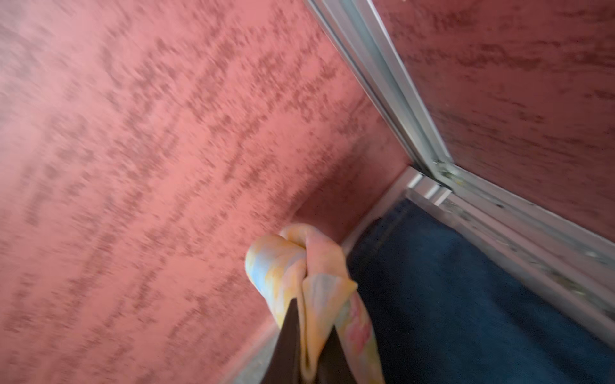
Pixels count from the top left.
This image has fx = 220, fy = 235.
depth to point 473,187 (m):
0.286
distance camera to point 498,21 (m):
0.116
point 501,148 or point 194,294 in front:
point 501,148
